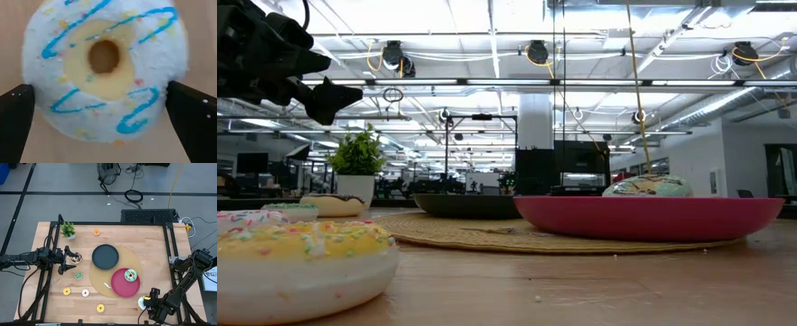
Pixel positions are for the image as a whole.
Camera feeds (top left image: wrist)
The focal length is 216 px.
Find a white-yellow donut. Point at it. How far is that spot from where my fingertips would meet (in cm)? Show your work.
Where the fingertips would meet: at (100, 89), depth ≈ 10.9 cm
White-yellow donut: at (106, 61), depth ≈ 10.6 cm
Forward = object depth - fingertip depth = 10.6 - 10.9 = -0.3 cm
Right of the fingertips ≈ 0.3 cm
Down from the fingertips ≈ -1.4 cm
Total distance = √(forward² + right² + down²) = √((-0.3)² + 0.3² + (-1.4)²) = 1.5 cm
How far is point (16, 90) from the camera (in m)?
0.09
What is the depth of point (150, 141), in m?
0.12
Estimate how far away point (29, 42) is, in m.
0.10
